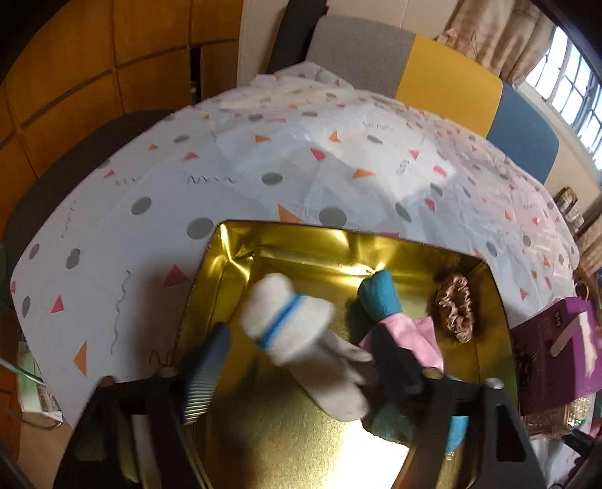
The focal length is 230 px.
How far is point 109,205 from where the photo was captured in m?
0.240

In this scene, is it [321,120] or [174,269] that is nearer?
[174,269]

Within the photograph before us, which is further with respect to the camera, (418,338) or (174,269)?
(174,269)

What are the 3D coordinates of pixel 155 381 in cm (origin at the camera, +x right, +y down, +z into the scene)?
(-5.2, 4.3, 6.4)

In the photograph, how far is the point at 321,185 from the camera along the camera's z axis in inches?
11.25

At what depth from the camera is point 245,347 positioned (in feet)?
0.562

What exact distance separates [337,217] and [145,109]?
0.924 m

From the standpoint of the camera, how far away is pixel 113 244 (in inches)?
8.16

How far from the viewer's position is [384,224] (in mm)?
260

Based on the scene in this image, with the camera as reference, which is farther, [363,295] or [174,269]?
[174,269]

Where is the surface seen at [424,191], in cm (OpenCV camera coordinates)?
(20.6, -11.8, 32.7)

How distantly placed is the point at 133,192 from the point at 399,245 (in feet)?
1.128

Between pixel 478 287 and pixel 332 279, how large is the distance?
17.1 centimetres

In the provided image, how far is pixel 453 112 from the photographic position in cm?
56.8

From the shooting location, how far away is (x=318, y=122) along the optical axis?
362mm

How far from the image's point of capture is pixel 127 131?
0.376 m

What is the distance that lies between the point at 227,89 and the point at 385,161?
1182 mm
